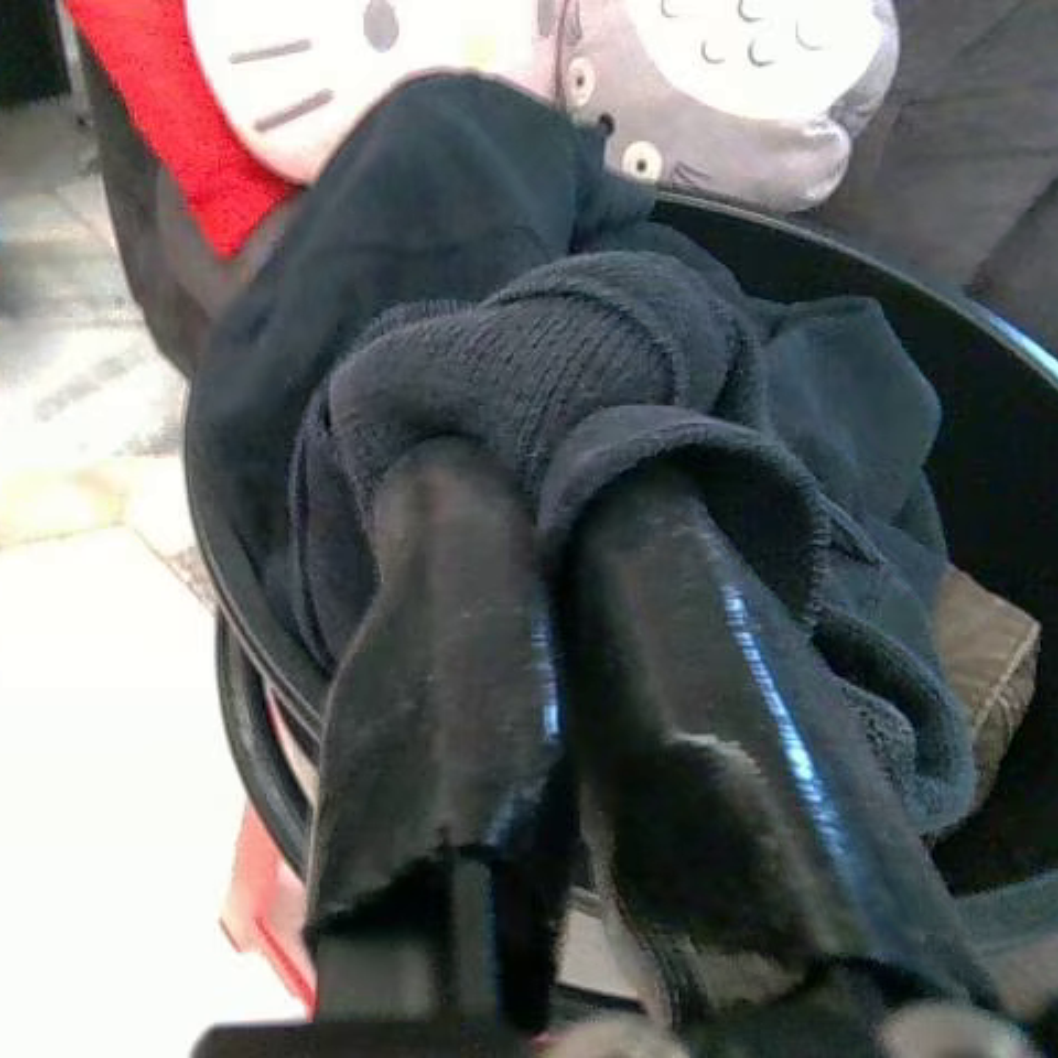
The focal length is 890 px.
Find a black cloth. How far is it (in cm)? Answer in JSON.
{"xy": [702, 364], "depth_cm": 9.2}
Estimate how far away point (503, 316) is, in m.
0.091
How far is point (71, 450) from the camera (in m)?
1.143
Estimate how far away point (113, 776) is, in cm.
90.4
